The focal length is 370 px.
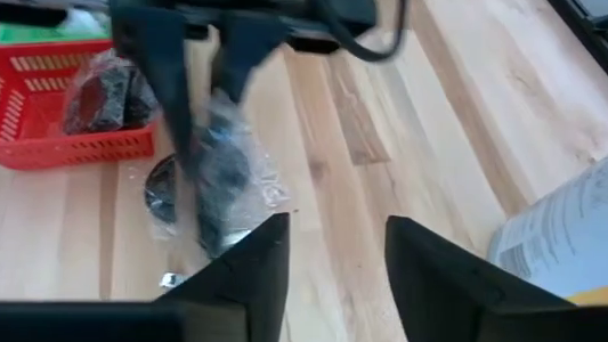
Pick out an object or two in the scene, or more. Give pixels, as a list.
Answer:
- packet [217, 173]

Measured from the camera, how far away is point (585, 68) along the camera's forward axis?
0.47m

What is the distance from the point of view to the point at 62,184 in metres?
0.33

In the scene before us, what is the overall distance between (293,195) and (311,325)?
0.372ft

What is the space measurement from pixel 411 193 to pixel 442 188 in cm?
3.3

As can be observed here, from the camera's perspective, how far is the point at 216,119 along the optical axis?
0.574 feet

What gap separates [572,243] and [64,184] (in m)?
0.40

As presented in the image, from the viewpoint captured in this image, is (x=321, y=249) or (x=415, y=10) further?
(x=415, y=10)

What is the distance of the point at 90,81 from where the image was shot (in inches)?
13.23

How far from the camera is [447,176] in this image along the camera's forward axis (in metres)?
0.37

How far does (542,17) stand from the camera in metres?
0.51

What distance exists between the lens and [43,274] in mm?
293

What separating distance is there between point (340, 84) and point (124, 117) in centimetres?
22.6

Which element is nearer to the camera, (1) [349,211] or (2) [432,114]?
(1) [349,211]

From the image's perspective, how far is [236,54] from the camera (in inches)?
6.83

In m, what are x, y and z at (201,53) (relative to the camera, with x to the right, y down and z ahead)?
(-0.118, -0.136, 0.424)

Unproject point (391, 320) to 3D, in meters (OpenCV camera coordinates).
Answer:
(0.070, 0.120, 0.298)

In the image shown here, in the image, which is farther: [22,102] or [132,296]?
[22,102]
